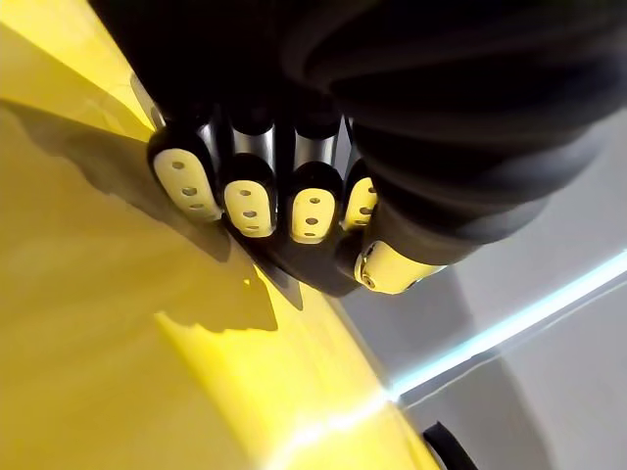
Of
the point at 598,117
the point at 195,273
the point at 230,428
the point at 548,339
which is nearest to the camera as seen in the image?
the point at 598,117

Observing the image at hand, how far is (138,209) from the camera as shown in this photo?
0.088m

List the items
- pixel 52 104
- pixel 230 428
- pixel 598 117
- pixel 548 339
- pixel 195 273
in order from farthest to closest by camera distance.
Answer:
pixel 548 339
pixel 195 273
pixel 52 104
pixel 230 428
pixel 598 117

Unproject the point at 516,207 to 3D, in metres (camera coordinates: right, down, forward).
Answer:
(0.044, -0.008, 0.066)

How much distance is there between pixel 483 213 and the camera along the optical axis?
7.0cm

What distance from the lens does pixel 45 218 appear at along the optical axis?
6.2 cm

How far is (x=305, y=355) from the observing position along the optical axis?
0.130m

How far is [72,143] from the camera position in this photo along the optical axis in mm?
86

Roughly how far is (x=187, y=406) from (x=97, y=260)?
0.124ft

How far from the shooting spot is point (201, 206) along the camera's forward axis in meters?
0.095

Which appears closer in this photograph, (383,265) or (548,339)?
(383,265)

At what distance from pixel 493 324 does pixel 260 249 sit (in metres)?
0.878

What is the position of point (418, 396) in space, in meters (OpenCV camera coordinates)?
(0.276, 0.428, 0.836)

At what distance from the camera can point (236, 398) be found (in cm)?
7.8

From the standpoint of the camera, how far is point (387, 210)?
0.080m

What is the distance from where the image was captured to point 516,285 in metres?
0.803

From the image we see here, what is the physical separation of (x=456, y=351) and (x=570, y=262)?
1.276 ft

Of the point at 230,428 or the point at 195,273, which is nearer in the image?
the point at 230,428

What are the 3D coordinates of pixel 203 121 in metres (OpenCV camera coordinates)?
(-0.032, -0.033, 0.080)

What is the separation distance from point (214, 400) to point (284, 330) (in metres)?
0.055

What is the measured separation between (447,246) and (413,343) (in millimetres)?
809

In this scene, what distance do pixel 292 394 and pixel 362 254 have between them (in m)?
0.057

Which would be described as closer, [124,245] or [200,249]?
[124,245]
